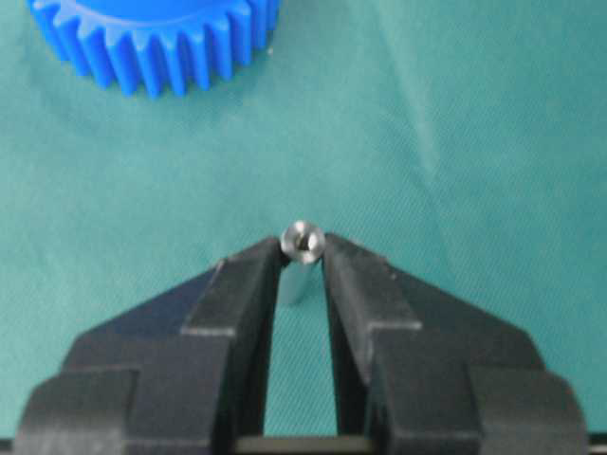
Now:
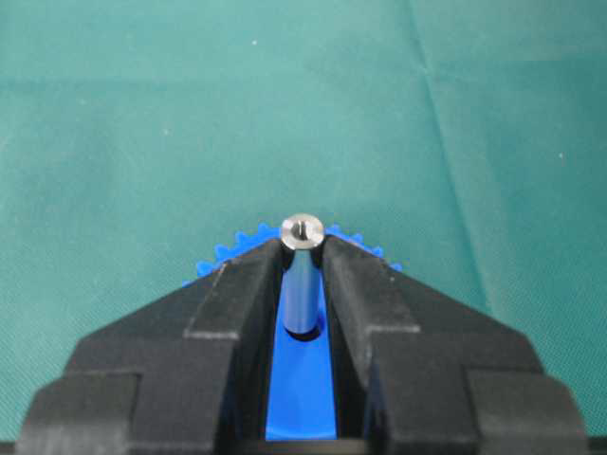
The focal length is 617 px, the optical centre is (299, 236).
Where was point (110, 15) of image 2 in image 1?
out of view
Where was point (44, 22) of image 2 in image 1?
out of view
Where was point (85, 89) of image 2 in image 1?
out of view
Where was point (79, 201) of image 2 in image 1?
out of view
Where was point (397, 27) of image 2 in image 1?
out of view
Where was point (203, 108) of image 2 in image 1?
out of view
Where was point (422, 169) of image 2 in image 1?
out of view
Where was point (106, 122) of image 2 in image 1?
out of view
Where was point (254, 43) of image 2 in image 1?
out of view
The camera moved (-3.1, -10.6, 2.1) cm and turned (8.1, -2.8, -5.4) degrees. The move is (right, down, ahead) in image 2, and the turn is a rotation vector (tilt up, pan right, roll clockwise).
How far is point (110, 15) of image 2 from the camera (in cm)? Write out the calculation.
Match in image 1: out of view, so can't triangulate
Depth ≈ 25.8 cm
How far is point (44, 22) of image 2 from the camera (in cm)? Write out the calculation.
Match in image 1: out of view, so can't triangulate
Depth ≈ 25.5 cm
